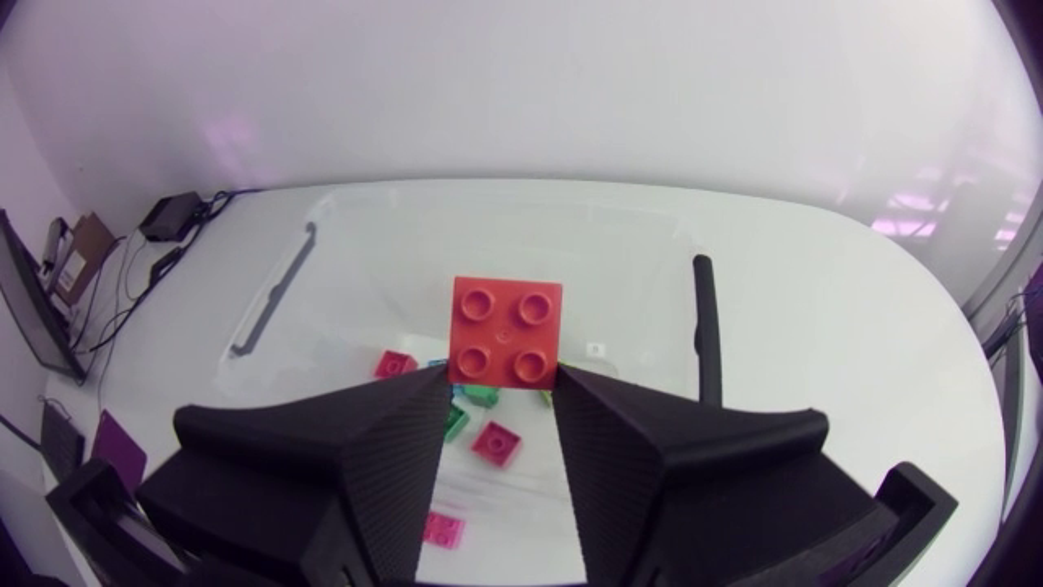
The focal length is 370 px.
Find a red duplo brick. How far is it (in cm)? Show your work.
Location: (507, 331)
Opposite edges: (449, 330), (560, 336)
Size in pixels = sqrt((560 - 449)**2 + (336 - 330)**2) = 111 px
Physical size ~ 3.1 cm
Distance = focal length * physical size / size in pixels = 370 * 3.1 / 111 = 10.3 cm
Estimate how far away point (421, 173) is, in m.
0.579
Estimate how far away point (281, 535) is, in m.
0.026
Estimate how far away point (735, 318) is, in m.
0.349
